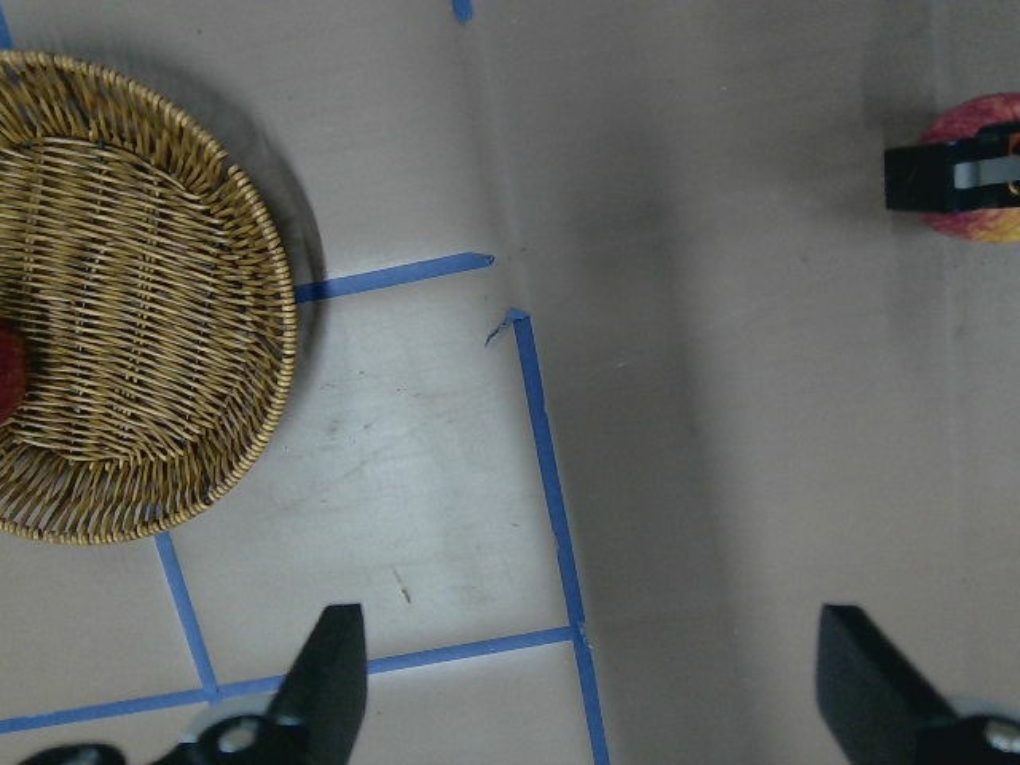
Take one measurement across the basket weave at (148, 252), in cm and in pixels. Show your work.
Real size ≈ 22.9 cm
Edge pixels: (148, 90), (148, 534)
Size in the image = 534 - 90 = 444 px
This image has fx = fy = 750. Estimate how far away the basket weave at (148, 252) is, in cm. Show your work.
Distance = focal length · real size / size in the image = 750 · 22.9 / 444 = 38.7 cm
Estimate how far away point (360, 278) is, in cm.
40.6
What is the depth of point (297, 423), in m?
0.427
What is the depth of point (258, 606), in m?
0.458
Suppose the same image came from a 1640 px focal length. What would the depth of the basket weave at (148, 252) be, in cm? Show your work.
Distance = focal length · real size / size in the image = 1640 · 22.9 / 444 = 84.6 cm
